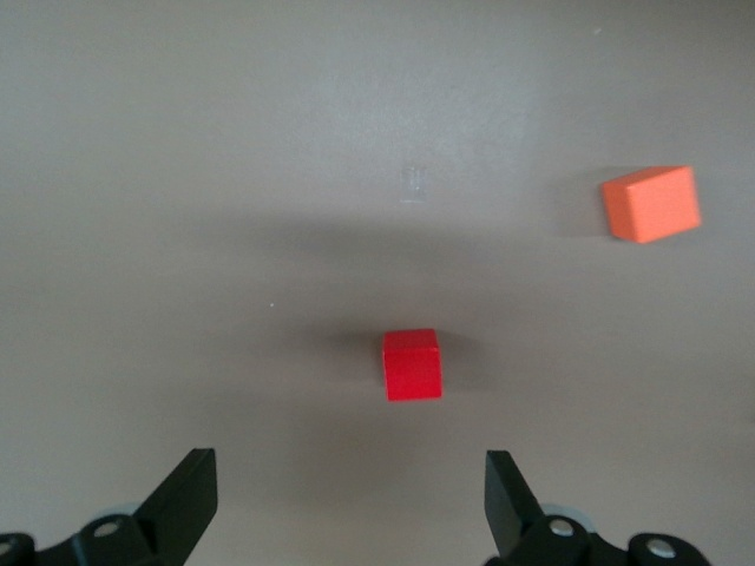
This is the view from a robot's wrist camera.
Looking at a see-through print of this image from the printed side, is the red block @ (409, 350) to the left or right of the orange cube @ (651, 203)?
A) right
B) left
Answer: B)
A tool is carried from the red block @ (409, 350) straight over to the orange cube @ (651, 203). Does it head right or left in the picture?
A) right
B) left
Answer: A)
